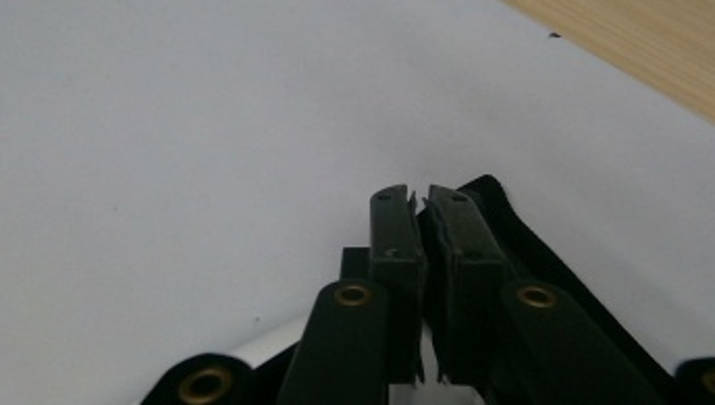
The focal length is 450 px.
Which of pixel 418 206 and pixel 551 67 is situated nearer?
pixel 418 206

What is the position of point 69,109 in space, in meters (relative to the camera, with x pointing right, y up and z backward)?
(-0.097, 0.032, -0.154)

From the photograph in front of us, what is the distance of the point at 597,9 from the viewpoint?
0.177 m

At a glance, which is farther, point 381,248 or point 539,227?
point 539,227

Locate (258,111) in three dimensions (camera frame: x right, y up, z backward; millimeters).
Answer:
(-31, 29, -145)

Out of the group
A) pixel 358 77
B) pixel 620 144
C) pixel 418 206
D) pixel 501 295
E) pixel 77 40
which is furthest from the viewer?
pixel 77 40

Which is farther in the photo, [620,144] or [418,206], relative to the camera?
[620,144]

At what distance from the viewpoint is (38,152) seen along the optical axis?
14.7cm

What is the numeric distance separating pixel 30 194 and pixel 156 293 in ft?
0.188

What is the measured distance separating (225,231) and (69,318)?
1.79 inches

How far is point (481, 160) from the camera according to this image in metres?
0.129

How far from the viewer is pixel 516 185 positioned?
124mm

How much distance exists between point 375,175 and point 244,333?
55 millimetres

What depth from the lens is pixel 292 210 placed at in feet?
0.421

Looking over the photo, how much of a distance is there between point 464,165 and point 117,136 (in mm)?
110

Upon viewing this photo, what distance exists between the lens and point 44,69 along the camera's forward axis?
0.537ft

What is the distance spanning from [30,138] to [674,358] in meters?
0.195

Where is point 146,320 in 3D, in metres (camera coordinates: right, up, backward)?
(-0.054, -0.030, -0.119)

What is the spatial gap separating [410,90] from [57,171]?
11.4 cm

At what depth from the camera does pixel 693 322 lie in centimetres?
10.4

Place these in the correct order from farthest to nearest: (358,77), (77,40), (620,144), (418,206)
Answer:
(77,40)
(358,77)
(620,144)
(418,206)

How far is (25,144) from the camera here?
0.149m

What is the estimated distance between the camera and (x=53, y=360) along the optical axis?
11.7 centimetres
